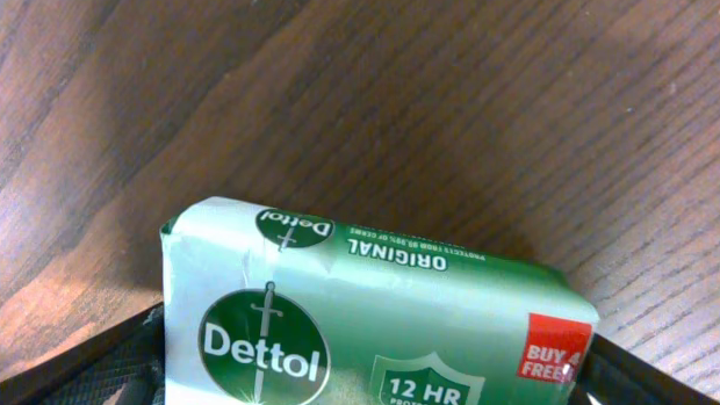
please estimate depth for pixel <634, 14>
7.8 centimetres
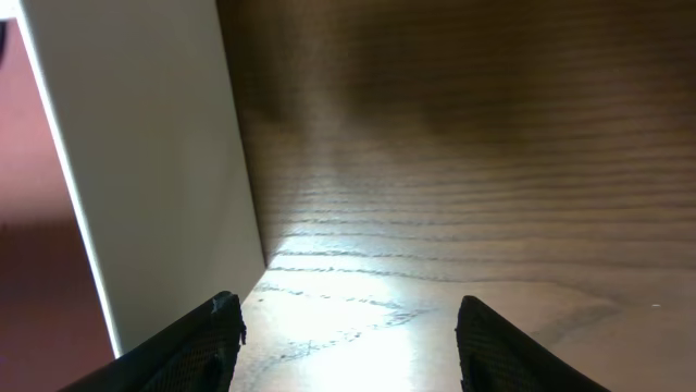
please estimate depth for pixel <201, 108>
12.9 centimetres
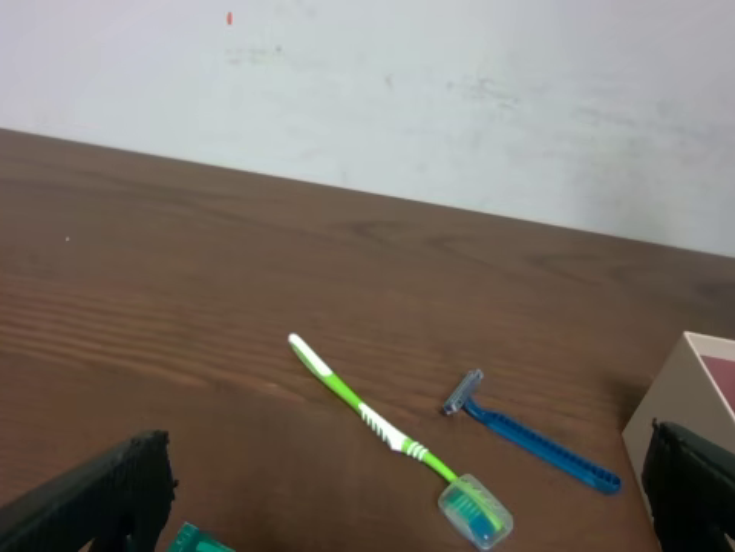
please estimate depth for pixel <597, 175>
57.6 centimetres
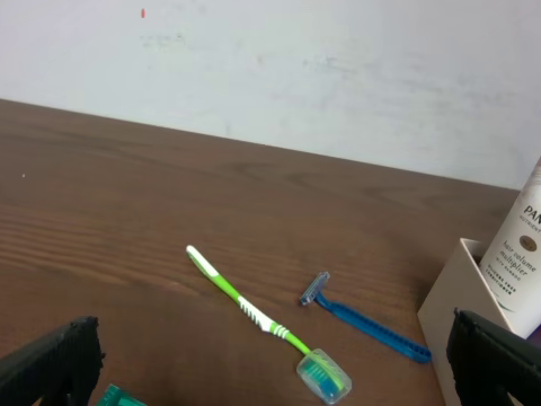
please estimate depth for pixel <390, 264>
40.6 centimetres
